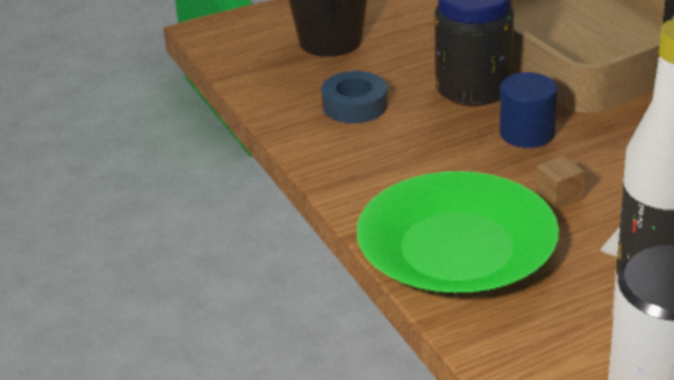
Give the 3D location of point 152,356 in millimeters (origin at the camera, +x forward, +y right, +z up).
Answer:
(2114, -274, -248)

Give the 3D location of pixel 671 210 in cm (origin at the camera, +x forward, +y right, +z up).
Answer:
(90.5, 21.8, -1.4)

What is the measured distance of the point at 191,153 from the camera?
256.2 cm

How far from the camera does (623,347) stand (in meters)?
0.87

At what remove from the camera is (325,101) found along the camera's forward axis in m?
1.23

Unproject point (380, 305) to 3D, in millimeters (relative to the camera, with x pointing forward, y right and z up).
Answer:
(1054, 32, -87)

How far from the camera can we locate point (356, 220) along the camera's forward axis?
3.628ft

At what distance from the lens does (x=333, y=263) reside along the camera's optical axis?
227.6 cm

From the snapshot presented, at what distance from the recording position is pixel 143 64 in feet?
9.29

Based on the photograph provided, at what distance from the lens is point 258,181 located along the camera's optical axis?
2477mm

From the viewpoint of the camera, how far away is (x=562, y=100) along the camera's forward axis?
1.23m

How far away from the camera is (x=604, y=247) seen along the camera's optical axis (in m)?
1.06
